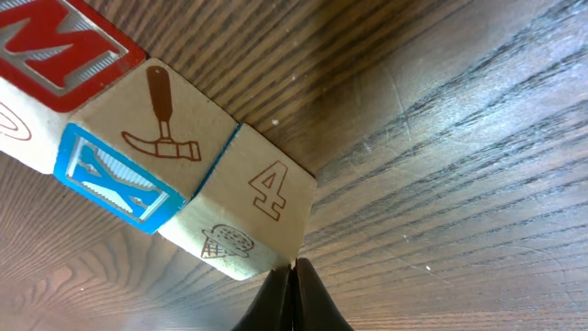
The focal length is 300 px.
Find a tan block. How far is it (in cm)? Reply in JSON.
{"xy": [237, 226], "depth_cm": 7.8}
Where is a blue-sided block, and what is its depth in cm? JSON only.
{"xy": [95, 169], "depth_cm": 7.2}
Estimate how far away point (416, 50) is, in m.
0.06
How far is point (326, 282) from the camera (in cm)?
14.5
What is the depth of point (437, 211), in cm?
9.4
